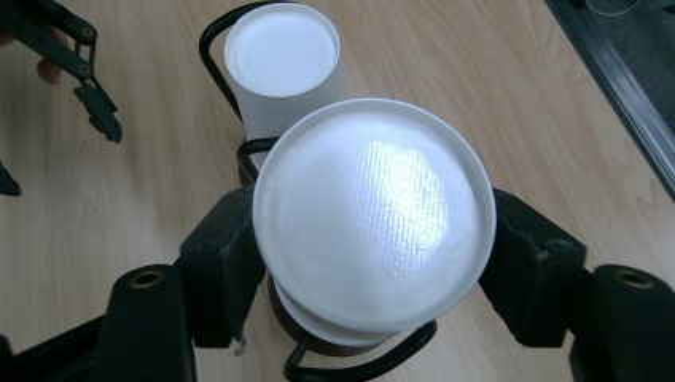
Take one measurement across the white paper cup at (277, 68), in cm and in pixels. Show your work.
Real size ≈ 5.1 cm
Opposite edges: (234, 81), (339, 51)
Size in the image = √((339 - 234)² + (81 - 51)²) = 109 px
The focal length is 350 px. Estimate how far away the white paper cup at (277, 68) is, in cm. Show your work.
Distance from the camera = focal length × real size / size in the image = 350 × 5.1 / 109 = 16.4 cm
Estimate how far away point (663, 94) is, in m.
1.060
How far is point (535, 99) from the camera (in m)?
0.320
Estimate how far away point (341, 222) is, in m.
0.080
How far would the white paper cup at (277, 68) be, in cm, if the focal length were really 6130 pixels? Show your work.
Distance from the camera = focal length × real size / size in the image = 6130 × 5.1 / 109 = 286.8 cm
